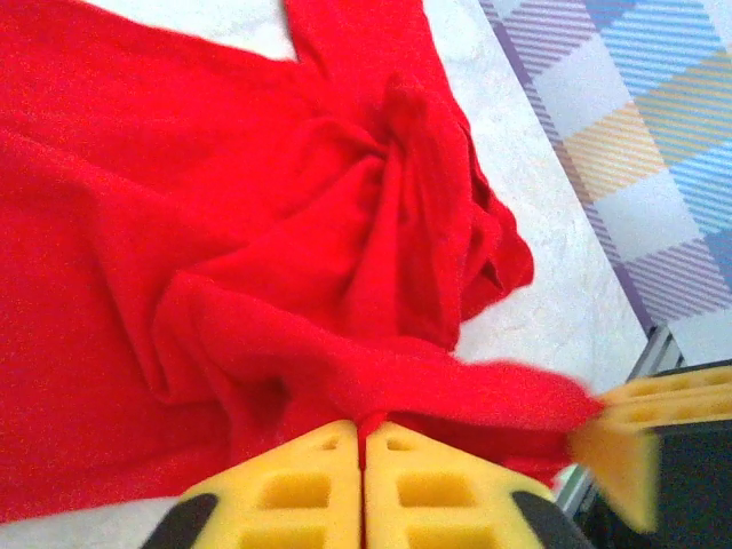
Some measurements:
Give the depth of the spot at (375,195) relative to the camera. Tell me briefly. Roughly 26.5 centimetres.
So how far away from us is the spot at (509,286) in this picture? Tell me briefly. Depth: 33.2 centimetres.
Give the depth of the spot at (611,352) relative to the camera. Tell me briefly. I'd estimate 44.1 centimetres.
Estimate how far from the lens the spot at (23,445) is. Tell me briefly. 13.6 centimetres from the camera.
